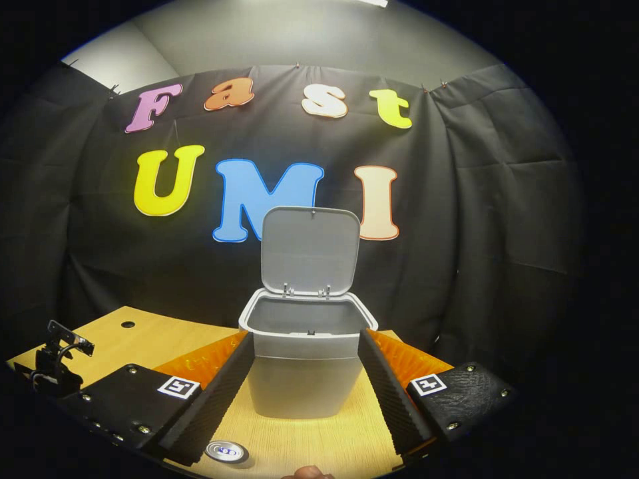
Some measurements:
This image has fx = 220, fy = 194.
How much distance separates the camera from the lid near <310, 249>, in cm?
Looks like 42.5 centimeters.
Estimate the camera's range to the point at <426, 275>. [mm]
The camera is 746 millimeters from the point at <426, 275>.
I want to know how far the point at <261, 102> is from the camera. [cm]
Roughly 63.3 centimeters.
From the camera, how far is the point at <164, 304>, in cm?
Its depth is about 59.8 centimeters.
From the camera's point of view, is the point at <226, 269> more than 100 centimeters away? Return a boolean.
False
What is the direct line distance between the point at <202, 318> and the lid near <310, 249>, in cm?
~54.2 centimeters
